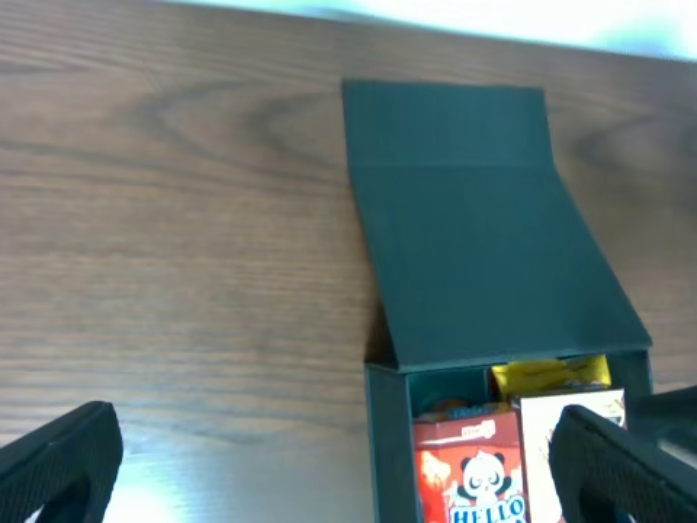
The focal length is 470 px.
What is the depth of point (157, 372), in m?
0.35
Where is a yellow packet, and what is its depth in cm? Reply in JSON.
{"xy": [539, 375], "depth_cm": 35.0}
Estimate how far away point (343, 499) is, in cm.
36.4
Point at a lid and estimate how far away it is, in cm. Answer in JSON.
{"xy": [500, 289], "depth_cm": 35.0}
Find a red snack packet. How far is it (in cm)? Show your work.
Position in the image: (468, 449)
Opposite edges: (418, 477), (522, 466)
Apparent span = √((522 - 418)² + (477 - 466)²) = 105 px
True span ≈ 7.0 cm
Distance = focal length · true span / apparent span = 470 · 7.0 / 105 = 31.3 cm
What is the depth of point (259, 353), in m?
0.36
